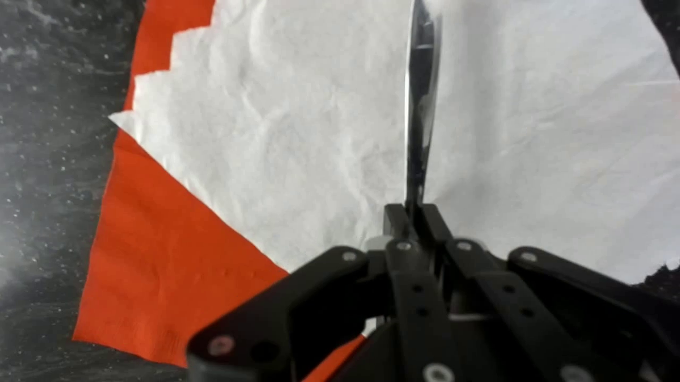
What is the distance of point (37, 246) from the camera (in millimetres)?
201

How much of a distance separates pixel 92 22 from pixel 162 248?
0.353ft

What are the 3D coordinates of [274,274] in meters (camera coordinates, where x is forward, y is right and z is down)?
(0.207, -0.036, 0.044)

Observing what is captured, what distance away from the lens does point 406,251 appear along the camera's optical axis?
4.90 inches

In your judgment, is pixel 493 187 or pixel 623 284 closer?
pixel 623 284

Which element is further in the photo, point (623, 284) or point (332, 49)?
point (332, 49)

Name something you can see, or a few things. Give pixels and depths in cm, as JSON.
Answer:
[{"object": "white zigzag-edged napkin", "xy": [297, 132], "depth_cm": 17.6}]

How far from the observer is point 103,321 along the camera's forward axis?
0.22 metres

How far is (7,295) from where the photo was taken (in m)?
0.21

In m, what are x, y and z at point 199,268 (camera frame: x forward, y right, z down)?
(0.207, -0.076, 0.041)

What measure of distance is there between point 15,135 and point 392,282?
18.5 centimetres

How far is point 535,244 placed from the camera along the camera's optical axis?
0.660 ft

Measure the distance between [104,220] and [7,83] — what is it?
0.07 meters

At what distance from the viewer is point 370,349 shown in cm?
8.6

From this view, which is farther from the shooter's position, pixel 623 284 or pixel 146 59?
pixel 146 59

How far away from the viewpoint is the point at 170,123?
0.571 feet

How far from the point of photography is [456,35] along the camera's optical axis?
15.9 cm

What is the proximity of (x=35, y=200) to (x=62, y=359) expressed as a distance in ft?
0.35
